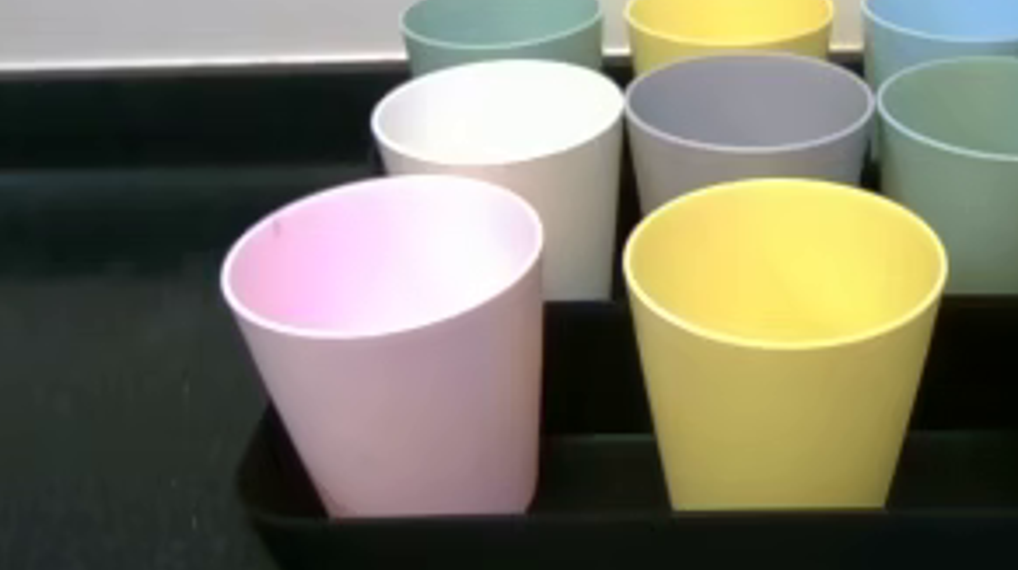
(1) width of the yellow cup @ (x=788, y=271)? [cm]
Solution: 6.4cm
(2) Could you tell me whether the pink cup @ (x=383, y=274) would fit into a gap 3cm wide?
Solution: No
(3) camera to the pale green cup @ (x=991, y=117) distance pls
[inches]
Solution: 14.1in
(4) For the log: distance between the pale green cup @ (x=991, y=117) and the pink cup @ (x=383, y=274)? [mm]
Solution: 194mm
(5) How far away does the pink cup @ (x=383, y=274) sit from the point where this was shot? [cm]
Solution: 28.7cm
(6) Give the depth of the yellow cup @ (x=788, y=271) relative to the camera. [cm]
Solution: 29.5cm
